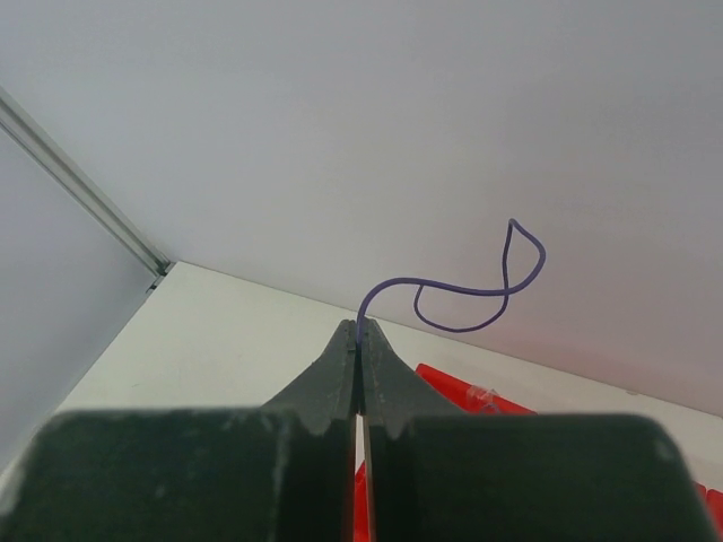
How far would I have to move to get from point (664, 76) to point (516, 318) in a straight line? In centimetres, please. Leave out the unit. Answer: 26.0
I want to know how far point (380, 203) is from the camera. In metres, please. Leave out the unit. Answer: 0.386
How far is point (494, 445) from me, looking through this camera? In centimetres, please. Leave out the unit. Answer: 3.2
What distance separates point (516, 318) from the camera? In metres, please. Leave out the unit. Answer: 0.430
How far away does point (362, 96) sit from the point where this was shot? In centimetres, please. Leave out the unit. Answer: 30.2
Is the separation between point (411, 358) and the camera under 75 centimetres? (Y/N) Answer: Y.
